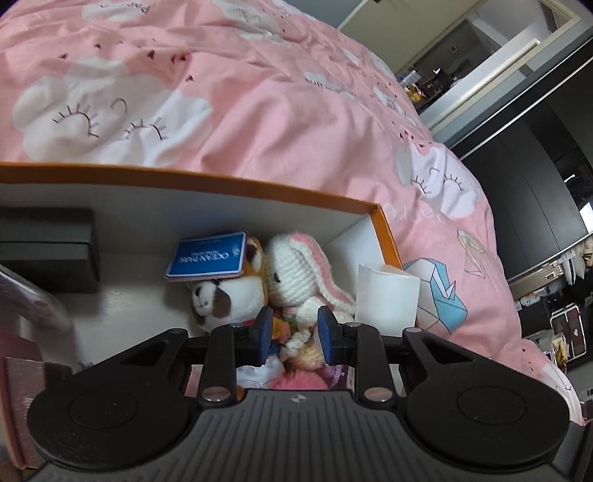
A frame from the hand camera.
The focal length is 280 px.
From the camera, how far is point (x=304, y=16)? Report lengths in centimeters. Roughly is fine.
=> 84 cm
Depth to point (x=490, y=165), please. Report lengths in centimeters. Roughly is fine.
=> 150 cm
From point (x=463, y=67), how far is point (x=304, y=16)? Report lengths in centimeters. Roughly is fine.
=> 460 cm
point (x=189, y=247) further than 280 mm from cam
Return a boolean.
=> False
